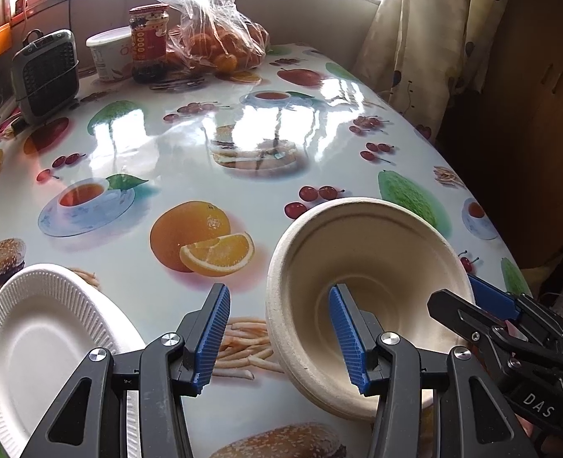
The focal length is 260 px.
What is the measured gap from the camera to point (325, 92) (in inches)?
15.08

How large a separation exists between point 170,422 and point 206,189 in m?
0.195

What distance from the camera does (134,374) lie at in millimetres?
60

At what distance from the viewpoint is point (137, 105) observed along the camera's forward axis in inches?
11.07

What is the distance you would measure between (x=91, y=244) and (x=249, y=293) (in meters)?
0.134

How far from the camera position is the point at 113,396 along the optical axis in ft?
0.178

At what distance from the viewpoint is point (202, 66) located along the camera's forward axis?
34.7 cm

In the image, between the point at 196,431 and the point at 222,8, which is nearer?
the point at 196,431

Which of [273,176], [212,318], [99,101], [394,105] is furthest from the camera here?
[394,105]

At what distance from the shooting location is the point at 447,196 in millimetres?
278

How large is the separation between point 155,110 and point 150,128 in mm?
44

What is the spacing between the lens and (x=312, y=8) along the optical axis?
492 millimetres

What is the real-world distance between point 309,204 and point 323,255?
0.275ft

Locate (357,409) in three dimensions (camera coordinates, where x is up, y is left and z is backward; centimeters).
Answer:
(-7.8, -3.3, -8.7)

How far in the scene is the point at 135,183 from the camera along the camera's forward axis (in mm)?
206

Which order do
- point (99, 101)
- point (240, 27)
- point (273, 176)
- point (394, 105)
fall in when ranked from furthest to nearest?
point (394, 105) → point (240, 27) → point (99, 101) → point (273, 176)

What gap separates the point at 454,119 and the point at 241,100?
879mm

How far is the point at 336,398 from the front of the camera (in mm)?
89

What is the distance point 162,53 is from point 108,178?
254 millimetres

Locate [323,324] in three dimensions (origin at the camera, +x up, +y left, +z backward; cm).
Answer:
(-6.0, -2.7, -15.2)

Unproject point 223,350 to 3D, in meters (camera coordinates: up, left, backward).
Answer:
(-0.077, 0.036, -0.146)

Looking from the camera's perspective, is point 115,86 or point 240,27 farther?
point 240,27

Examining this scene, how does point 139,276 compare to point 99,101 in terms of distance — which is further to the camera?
point 99,101
